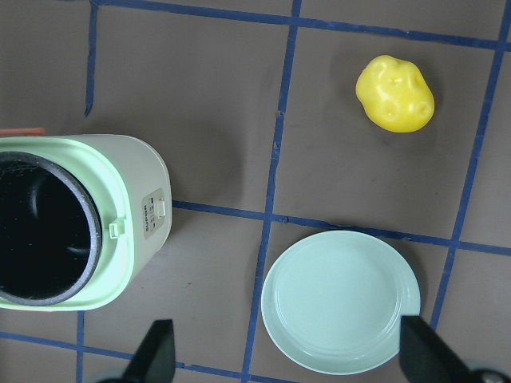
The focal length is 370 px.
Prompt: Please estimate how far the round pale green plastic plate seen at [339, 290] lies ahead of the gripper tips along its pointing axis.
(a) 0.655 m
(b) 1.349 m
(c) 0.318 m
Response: (c)

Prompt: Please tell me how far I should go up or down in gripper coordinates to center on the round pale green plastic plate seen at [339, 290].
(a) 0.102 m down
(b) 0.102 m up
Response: (a)

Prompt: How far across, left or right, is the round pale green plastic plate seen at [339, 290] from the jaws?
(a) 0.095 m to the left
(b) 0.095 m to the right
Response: (b)

